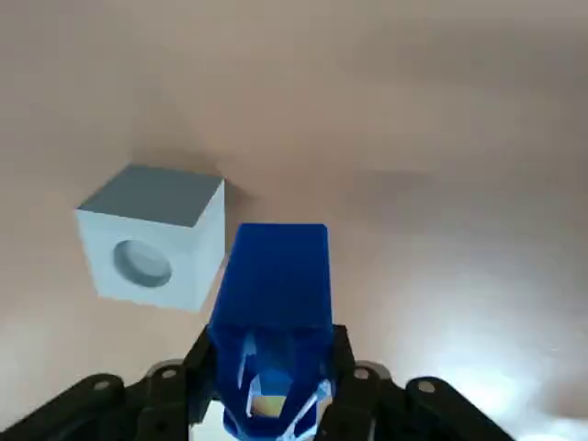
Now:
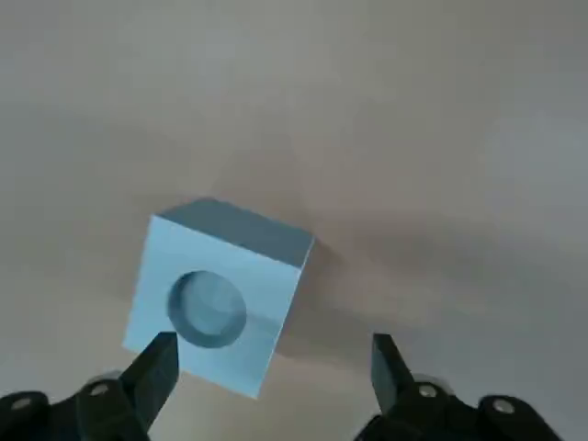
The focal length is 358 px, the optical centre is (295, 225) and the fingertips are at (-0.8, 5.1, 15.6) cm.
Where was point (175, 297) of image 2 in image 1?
[119, 257]
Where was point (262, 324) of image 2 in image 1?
[183, 268]
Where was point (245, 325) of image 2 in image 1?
[172, 270]
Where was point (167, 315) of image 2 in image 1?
[117, 272]
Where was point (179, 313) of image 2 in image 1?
[128, 267]
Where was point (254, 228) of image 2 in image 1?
[163, 191]
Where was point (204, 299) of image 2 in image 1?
[142, 253]
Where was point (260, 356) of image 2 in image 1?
[190, 287]
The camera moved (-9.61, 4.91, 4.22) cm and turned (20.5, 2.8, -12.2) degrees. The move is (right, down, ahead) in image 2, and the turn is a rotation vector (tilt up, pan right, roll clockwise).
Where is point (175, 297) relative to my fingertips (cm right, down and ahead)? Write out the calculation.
Same point in image 1: (119, 257)
Lens distortion: small
Without the rotation = (119, 257) rotated by (-20.5, -2.8, 12.2) degrees = (63, 352)
Disparity in x = 63 - 175 = -112 px
Pixels from centre = 63 - 295 = -232 px
Depth = (focal length * move right - pixels from centre * move ahead) / disparity = (358 * (-9.61) - (-232) * 4.22) / (-112) = (-3440.38 - (-979.04)) / (-112) = -2461.34 / (-112) = 22.0 cm
Right of the camera = (x - centre x) * depth / focal length = (175 - 295) * 22.0 / 358 = -7.4 cm
Down from the camera = (y - centre y) * depth / focal length = (297 - 225) * 22.0 / 358 = 4.4 cm
Offset = (right, down, depth) - fingertips = (-7.4, 4.4, 22.0) - (-0.8, 5.1, 15.6) = (-6.6, -0.7, 6.4) cm
Is that point where the fingertips would close? no
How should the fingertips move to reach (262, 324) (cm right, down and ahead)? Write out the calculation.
Same point in image 1: (183, 268)
Lens distortion: small
Without the rotation = (183, 268) rotated by (-20.5, -2.8, 12.2) degrees = (128, 380)
Disparity in x = 128 - 262 = -134 px
Pixels from centre = 128 - 295 = -167 px
Depth = (focal length * move right - pixels from centre * move ahead) / disparity = (358 * (-9.61) - (-167) * 4.22) / (-134) = (-3440.38 - (-704.74)) / (-134) = -2735.64 / (-134) = 20.4 cm
Right of the camera = (x - centre x) * depth / focal length = (262 - 295) * 20.4 / 358 = -1.9 cm
Down from the camera = (y - centre y) * depth / focal length = (324 - 225) * 20.4 / 358 = 5.6 cm
Offset = (right, down, depth) - fingertips = (-1.9, 5.6, 20.4) - (-0.8, 5.1, 15.6) = (-1.1, 0.5, 4.8) cm
Is that point where the fingertips would close? no
